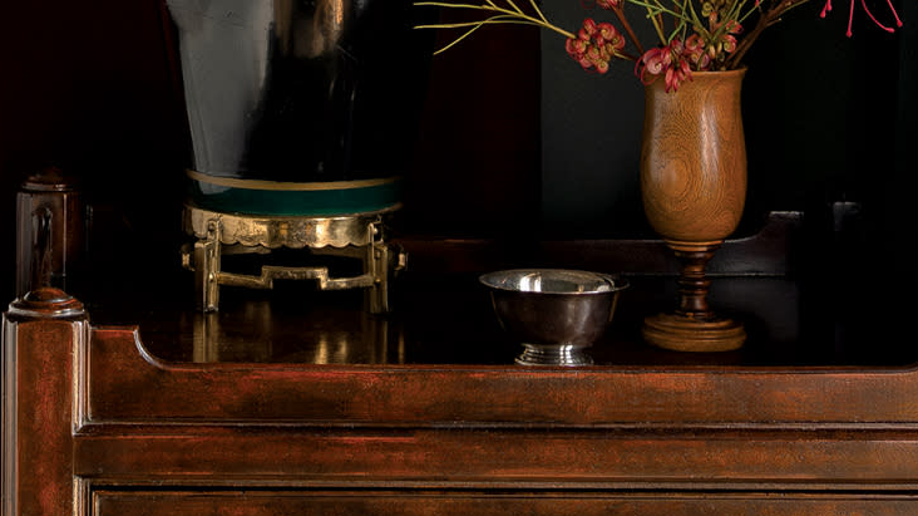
I'm wondering whether the wooden vase at pixel x=695, y=198 is less wide than 0.09 feet.
1: Yes
2: No
2: No

